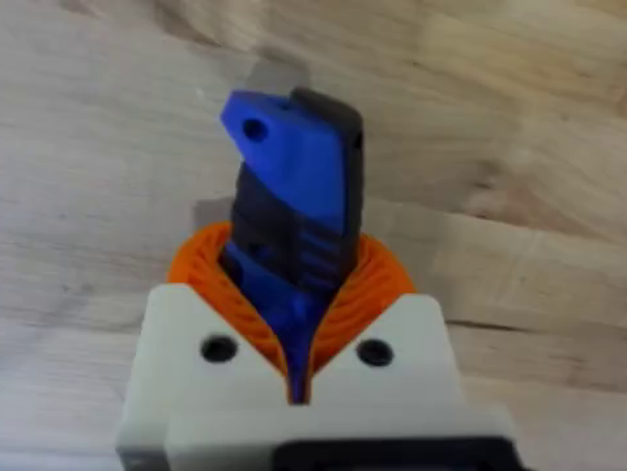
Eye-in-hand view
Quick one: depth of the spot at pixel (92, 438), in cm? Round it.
~25 centimetres
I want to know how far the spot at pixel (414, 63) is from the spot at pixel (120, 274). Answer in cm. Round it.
~16 centimetres
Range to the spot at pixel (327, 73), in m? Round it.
~0.19 metres
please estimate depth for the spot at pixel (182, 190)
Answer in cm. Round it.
~20 centimetres
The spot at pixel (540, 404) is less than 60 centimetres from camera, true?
yes
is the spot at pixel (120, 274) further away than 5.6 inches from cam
yes
